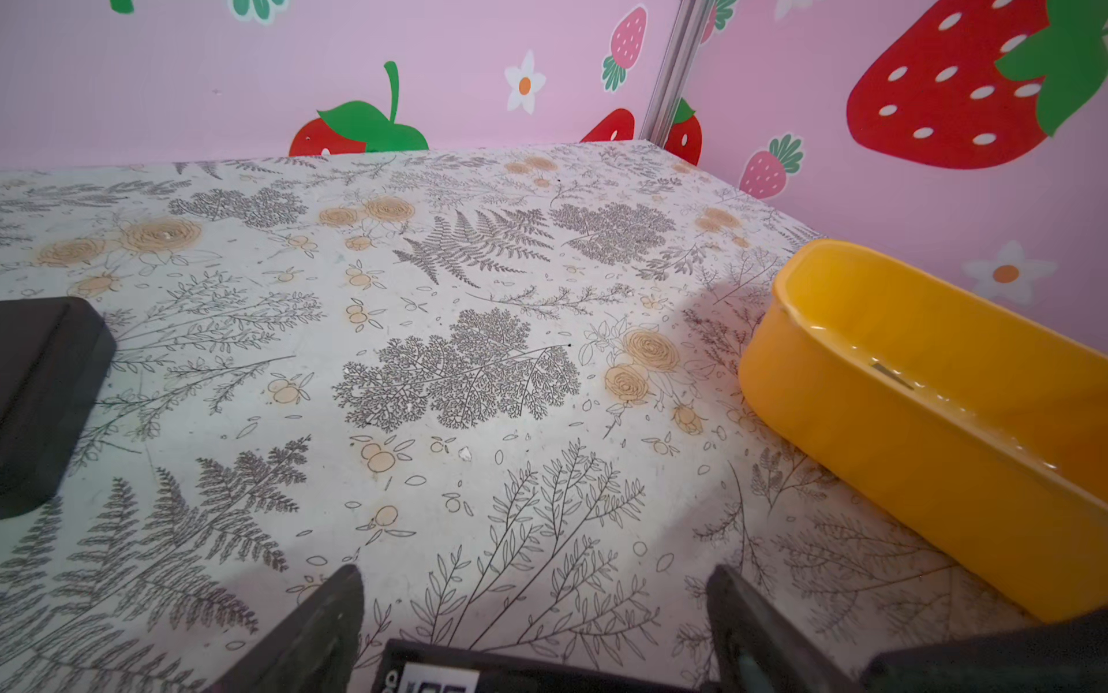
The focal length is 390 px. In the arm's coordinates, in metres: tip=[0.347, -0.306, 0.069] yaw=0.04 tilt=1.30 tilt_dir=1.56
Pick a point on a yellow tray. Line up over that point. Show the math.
Yellow tray: at (979, 402)
Spot straight below the gripper: (508, 655)
Error right in the picture ≈ 0.316 m
Error up in the picture ≈ 0.138 m
Picture right, in the arm's axes = (cos(yaw), sin(yaw)) = (cos(0.04), sin(0.04)) = (0.999, 0.040)
Picture up, in the arm's axes = (-sin(yaw), cos(yaw)) = (-0.040, 0.999)
Move = error right × picture right + error up × picture up = 0.316 × (0.999, 0.040) + 0.138 × (-0.040, 0.999) = (0.310, 0.151) m
Target = tip + move = (0.347, -0.306) + (0.310, 0.151) = (0.657, -0.155) m
Length of the move = √(0.310² + 0.151²) = 0.345 m
Lined up before the move (within 0.02 m)? 0.345 ≥ 0.02, so no
